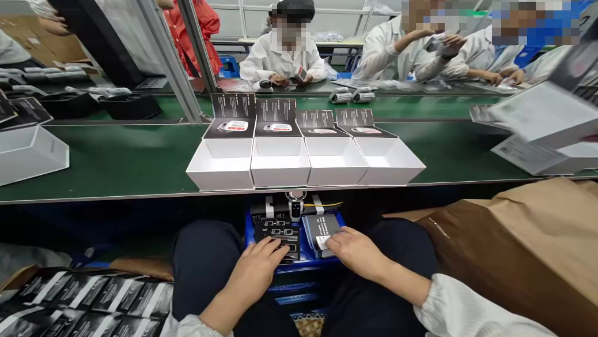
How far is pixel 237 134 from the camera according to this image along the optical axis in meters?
0.420

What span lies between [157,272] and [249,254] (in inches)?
19.49

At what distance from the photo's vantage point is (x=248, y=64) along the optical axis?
105.1 centimetres

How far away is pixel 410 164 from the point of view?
0.382m

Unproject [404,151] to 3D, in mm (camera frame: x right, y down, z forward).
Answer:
(232, -52, 417)

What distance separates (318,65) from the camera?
1.098 m

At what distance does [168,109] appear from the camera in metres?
0.916

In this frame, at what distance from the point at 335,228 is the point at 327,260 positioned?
0.112m

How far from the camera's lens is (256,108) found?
1.645 feet

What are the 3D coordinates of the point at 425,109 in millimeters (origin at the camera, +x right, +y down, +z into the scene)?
(1105, -695, 1640)

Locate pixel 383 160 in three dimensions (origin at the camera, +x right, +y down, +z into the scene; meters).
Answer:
(0.173, -0.022, 0.385)

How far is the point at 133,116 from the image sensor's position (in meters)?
0.588

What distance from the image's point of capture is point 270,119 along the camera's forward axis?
513 mm

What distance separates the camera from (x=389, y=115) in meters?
1.568
